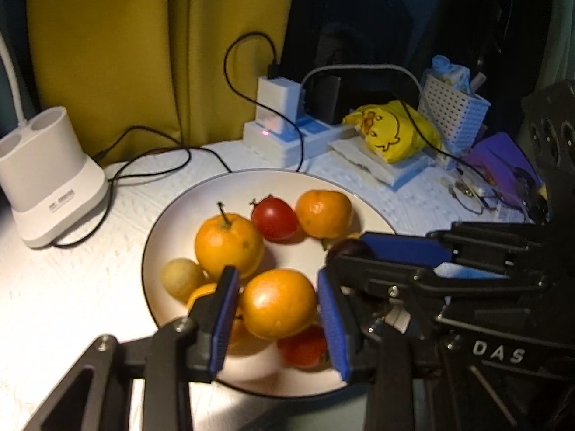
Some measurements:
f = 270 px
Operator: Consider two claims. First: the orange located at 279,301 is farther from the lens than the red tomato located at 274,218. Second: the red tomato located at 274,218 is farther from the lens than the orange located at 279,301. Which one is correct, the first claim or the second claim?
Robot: the second claim
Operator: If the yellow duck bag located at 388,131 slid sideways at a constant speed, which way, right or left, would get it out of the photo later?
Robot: left
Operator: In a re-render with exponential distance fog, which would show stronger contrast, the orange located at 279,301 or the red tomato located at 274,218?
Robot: the orange
